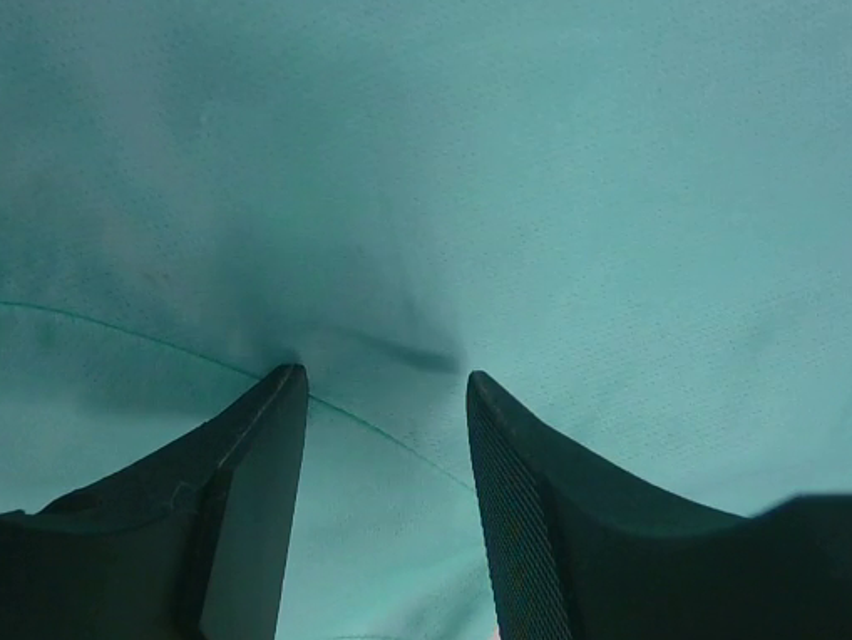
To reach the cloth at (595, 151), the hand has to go right.
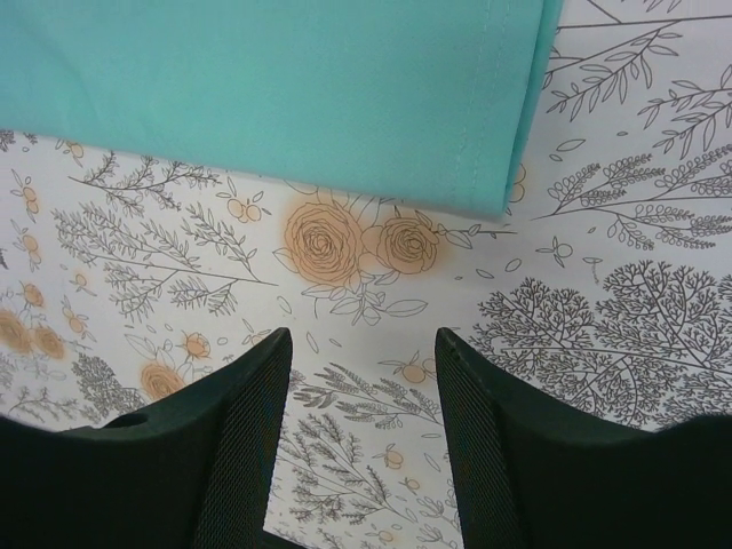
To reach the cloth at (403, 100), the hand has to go right.
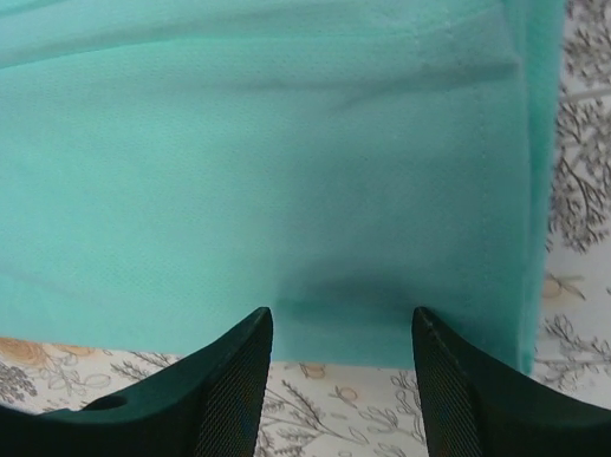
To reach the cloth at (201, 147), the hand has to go left.
